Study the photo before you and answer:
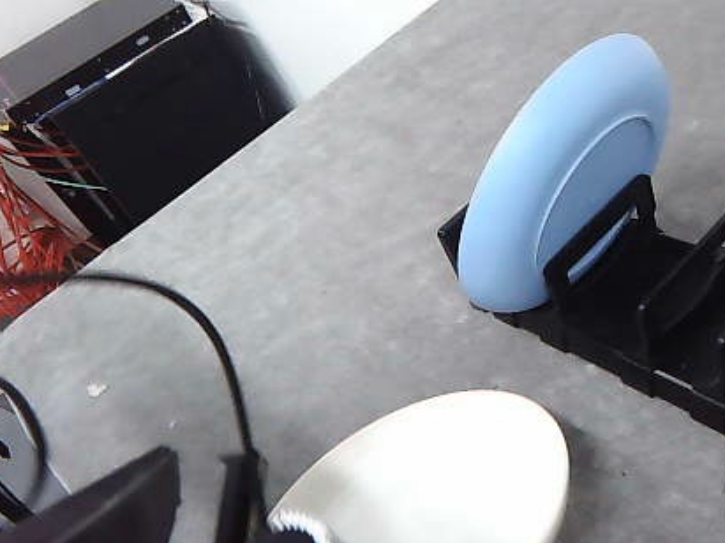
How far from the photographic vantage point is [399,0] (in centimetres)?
125.0

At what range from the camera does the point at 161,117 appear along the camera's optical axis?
176.5 centimetres

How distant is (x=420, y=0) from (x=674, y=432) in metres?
0.91

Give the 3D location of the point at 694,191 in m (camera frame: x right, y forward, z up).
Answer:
(0.259, 0.603, 0.063)

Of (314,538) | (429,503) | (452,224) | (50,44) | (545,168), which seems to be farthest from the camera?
(50,44)

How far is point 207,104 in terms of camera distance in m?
1.78

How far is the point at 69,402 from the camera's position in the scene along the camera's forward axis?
2.470 feet

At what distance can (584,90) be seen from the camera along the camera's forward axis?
43.9cm

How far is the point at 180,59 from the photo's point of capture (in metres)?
1.72

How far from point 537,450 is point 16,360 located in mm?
586

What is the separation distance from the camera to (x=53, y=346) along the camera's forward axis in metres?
0.84

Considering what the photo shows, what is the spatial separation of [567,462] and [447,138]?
0.44 metres

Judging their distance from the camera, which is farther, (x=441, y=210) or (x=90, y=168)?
(x=90, y=168)

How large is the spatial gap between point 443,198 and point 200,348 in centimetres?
25.8

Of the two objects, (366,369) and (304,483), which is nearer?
(304,483)

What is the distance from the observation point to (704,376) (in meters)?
0.46

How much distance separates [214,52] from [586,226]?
1373mm

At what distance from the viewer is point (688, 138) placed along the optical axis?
2.139 ft

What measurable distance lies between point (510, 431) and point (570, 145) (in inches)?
7.09

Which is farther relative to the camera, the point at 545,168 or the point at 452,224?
the point at 452,224

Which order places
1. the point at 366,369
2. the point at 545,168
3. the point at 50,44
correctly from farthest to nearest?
the point at 50,44 > the point at 366,369 > the point at 545,168

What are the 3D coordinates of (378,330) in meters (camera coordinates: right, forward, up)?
(0.013, 0.646, -0.048)

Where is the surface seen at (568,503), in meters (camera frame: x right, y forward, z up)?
(0.121, 0.458, -0.137)
